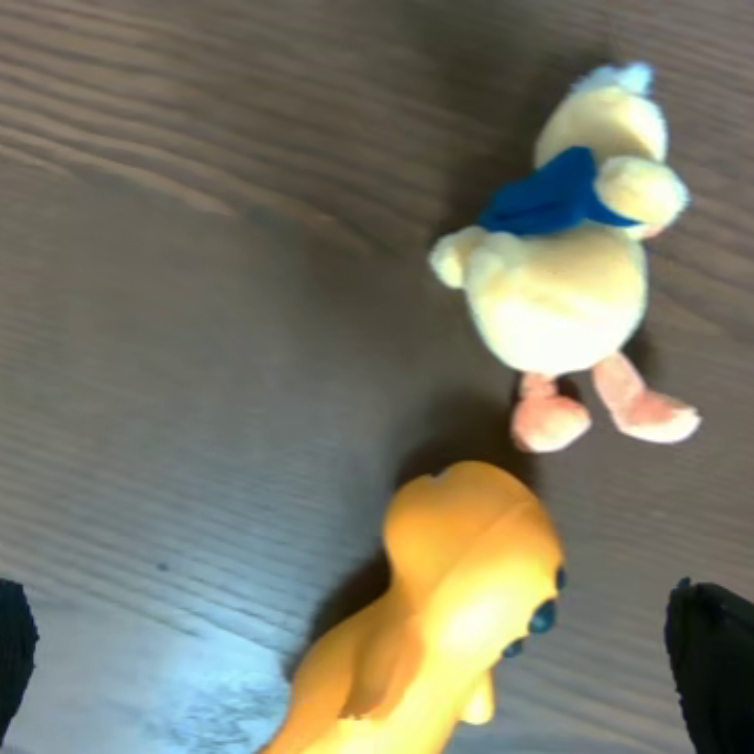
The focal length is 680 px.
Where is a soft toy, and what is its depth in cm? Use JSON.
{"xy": [543, 264], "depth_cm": 23.9}
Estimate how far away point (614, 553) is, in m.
0.29
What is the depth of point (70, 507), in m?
0.29
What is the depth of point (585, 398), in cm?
29.8
